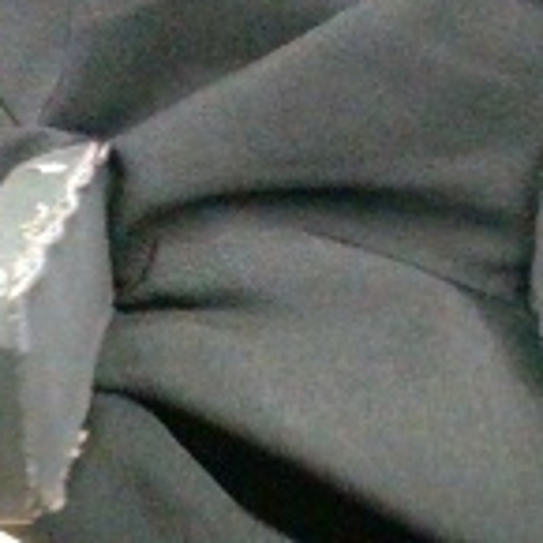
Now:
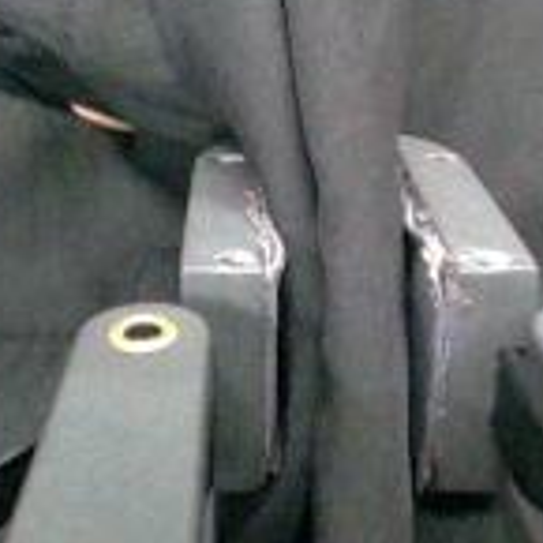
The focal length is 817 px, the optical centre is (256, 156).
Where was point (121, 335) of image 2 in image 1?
on the gripper
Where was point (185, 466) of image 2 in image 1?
on the gripper
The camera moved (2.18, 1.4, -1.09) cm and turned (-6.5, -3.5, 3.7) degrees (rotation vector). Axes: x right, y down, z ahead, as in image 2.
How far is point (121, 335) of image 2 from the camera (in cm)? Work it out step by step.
In image 1: it moves with the camera, so can't triangulate
Depth by eye ≈ 7.0 cm
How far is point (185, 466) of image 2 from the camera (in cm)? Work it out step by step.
In image 1: it moves with the camera, so can't triangulate
Depth by eye ≈ 5.6 cm
